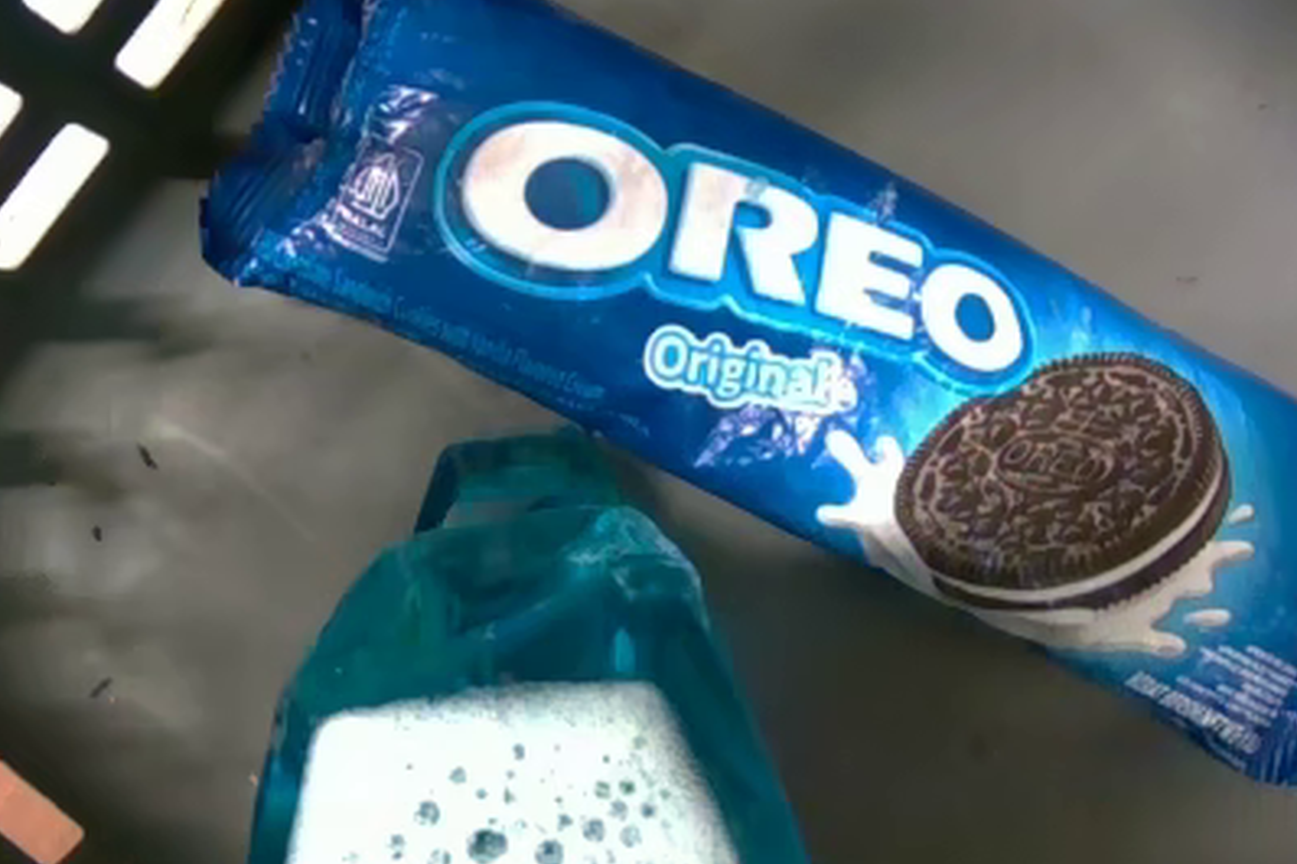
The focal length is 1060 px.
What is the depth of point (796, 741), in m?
0.20
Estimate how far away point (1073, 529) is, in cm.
16.2
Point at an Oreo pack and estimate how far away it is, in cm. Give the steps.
Pixel: (506, 190)
Opposite edges: (754, 511), (911, 188)
Size in the image = sqrt((911 - 754)^2 + (511 - 188)^2) = 359 px
Real size: about 5.4 cm
Distance from the camera = focal length * real size / size in the image = 1060 * 5.4 / 359 = 15.9 cm
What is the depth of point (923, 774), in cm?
19.5
